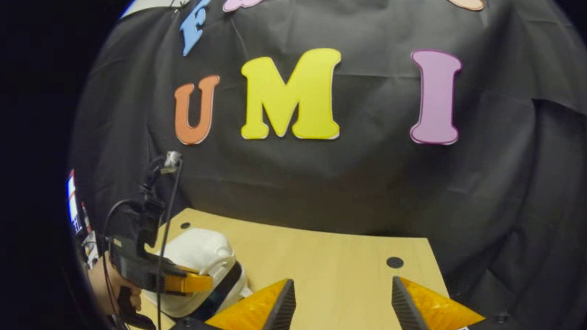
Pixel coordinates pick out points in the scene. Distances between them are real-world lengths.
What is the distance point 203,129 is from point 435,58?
0.857 meters

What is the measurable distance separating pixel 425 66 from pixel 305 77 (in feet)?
1.160

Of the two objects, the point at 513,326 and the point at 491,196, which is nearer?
the point at 513,326

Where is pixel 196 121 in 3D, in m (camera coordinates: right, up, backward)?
(-0.402, 0.212, -0.913)

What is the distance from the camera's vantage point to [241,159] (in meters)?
0.836

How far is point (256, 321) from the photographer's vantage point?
3.37 inches

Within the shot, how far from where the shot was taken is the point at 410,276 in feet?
1.740

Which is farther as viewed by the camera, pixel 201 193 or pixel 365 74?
pixel 201 193

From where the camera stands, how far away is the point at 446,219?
2.129 feet

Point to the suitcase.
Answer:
(197, 260)

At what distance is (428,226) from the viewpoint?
2.219 feet

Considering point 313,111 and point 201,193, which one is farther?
point 201,193

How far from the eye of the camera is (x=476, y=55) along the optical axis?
50.0 cm

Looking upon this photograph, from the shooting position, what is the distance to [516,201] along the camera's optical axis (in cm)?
54.9

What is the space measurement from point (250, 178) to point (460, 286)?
101.1 cm

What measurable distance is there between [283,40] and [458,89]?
573 mm

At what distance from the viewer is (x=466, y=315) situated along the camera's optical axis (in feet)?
0.211

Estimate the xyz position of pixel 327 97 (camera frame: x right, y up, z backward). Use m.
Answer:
(0.092, 0.229, -0.672)
